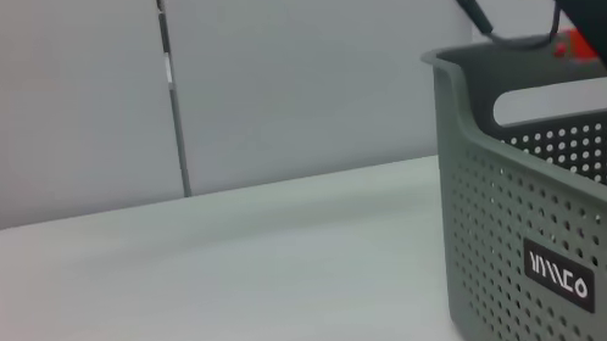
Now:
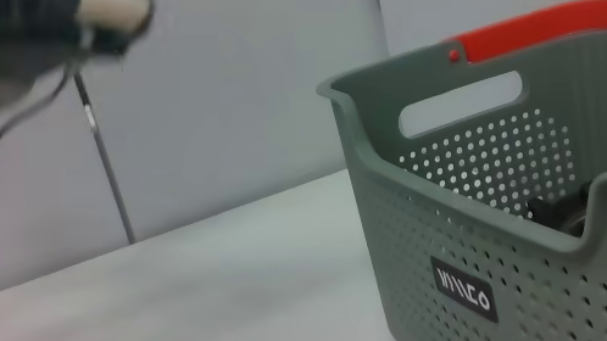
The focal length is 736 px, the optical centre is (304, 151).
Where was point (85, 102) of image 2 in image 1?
[166, 50]
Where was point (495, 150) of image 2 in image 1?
[586, 154]
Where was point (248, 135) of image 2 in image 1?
[317, 110]
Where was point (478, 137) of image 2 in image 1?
[571, 137]
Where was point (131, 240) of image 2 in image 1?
[187, 193]
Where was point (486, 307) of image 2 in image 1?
[583, 295]
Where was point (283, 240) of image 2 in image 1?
[341, 217]
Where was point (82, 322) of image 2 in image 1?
[135, 262]
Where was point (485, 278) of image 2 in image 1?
[588, 264]
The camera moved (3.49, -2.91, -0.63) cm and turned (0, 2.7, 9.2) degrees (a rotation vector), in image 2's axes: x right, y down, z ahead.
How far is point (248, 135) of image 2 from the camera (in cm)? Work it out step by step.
Match in image 1: (317, 110)
Lens distortion: small
With the camera's turn undone = (317, 110) rotated by (0, -2.7, -9.2) degrees = (276, 111)
Parallax in x = 276 − 248 = 28 px
Pixels from centre = 276 − 304 = -28 px
Depth = (focal length × move right − pixels from centre × move ahead) ÷ parallax = (736 × 3.49 − (-28) × (-0.63)) ÷ 28 = (2568.64 − 17.64) ÷ 28 = 2551 ÷ 28 = 91.1 cm
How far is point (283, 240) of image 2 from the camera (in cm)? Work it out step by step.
Match in image 1: (341, 217)
Lens distortion: small
With the camera's turn undone = (341, 217) rotated by (0, -2.7, -9.2) degrees = (316, 213)
Parallax in x = 316 − 283 = 33 px
Pixels from centre = 316 − 304 = 12 px
Depth = (focal length × move right − pixels from centre × move ahead) ÷ parallax = (736 × 3.49 − 12 × (-0.63)) ÷ 33 = (2568.64 − (-7.56)) ÷ 33 = 2576.2 ÷ 33 = 78.1 cm
